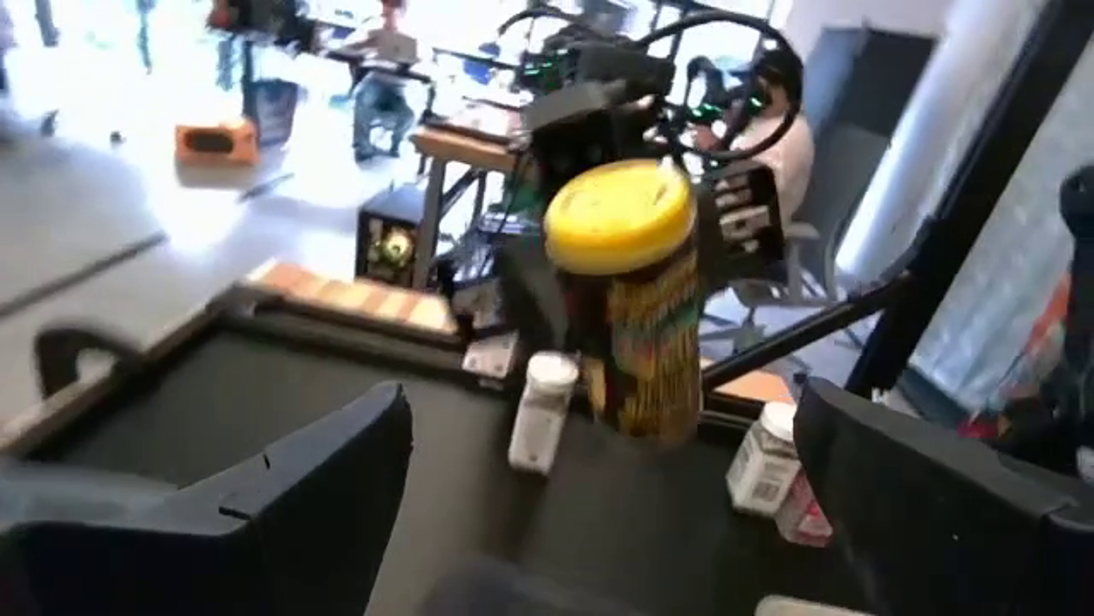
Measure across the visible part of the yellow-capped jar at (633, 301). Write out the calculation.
Real span ~ 4.7 cm
Opposite edges: (569, 306), (698, 298)
Span in the image = sqrt((698 - 569)**2 + (306 - 298)**2) = 129 px
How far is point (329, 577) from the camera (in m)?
0.07
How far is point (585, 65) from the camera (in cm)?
32.6
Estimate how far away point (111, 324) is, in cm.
182.6
